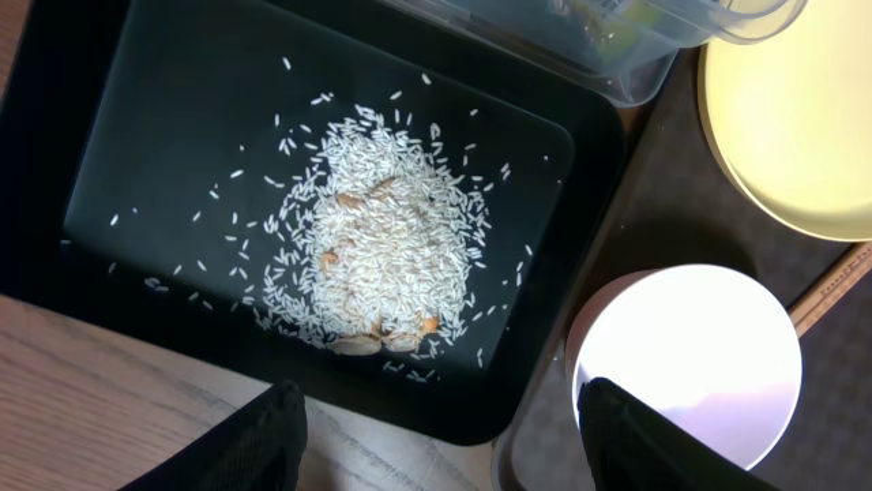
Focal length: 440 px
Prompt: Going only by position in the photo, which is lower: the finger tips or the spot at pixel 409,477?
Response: the spot at pixel 409,477

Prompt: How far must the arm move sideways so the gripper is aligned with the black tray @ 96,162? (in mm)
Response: 184mm to the left

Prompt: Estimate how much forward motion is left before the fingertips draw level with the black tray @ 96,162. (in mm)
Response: approximately 159mm

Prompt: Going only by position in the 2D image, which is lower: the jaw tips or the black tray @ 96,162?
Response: the jaw tips

